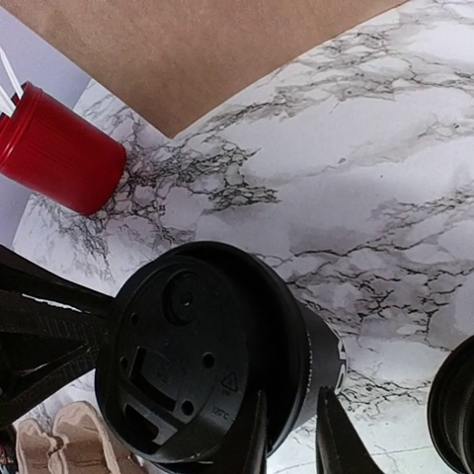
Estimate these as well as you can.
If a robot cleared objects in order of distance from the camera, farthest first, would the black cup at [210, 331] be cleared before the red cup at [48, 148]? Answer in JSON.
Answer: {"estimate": "no"}
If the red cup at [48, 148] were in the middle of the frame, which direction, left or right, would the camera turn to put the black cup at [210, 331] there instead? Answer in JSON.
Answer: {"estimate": "right"}
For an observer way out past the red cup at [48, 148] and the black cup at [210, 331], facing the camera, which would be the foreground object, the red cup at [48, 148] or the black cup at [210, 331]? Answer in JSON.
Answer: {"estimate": "the red cup"}
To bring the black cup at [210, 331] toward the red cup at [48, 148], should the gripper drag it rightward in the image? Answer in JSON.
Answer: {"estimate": "no"}
